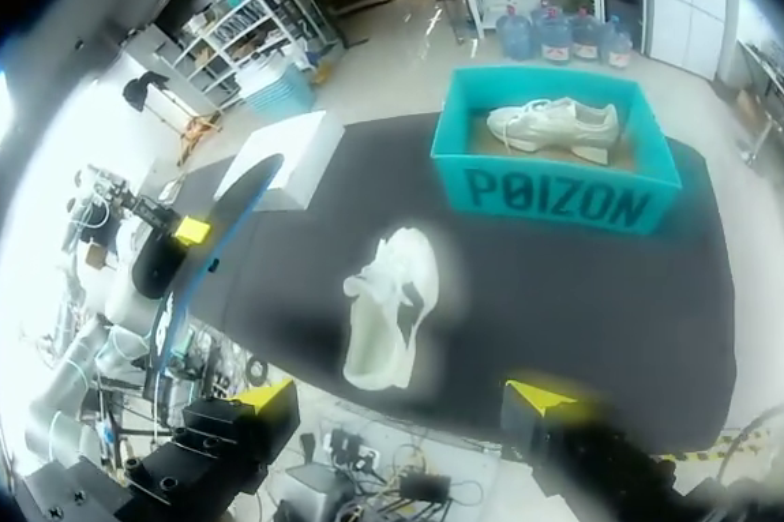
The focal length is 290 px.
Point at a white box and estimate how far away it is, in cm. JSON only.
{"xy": [306, 141], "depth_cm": 65.7}
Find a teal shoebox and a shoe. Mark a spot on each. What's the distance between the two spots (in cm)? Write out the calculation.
Teal shoebox: at (626, 199), depth ≈ 33.4 cm
Shoe: at (393, 290), depth ≈ 42.7 cm
Difference across the image ≈ 38.7 cm
Depth difference = 42.7 − 33.4 = 9.3 cm
Total distance = √(difference across the image² + depth difference²) = √(38.7² + 9.3²) = 39.8 cm
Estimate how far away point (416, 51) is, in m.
2.197
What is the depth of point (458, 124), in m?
0.518
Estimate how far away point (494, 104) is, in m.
0.545
